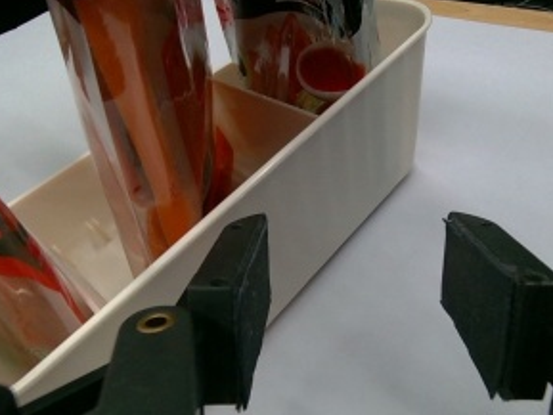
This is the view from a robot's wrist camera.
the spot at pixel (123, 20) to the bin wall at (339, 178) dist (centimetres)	10.8
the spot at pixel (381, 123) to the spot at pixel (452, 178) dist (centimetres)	7.9
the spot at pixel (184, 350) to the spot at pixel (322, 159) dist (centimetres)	11.3
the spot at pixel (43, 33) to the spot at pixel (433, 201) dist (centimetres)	55.0
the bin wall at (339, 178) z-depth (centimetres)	18.0
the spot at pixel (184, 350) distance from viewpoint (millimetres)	62
